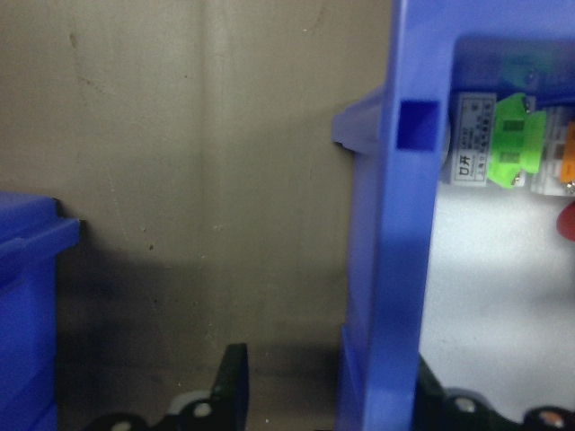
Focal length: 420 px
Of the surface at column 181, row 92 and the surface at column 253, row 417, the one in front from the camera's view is the surface at column 181, row 92.
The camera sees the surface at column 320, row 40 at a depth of 0.201 m.
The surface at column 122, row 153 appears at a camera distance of 0.215 m.
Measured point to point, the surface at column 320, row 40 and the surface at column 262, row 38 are 0.028 m apart.
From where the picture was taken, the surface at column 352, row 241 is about 0.216 m away.
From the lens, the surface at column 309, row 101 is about 0.207 m away.
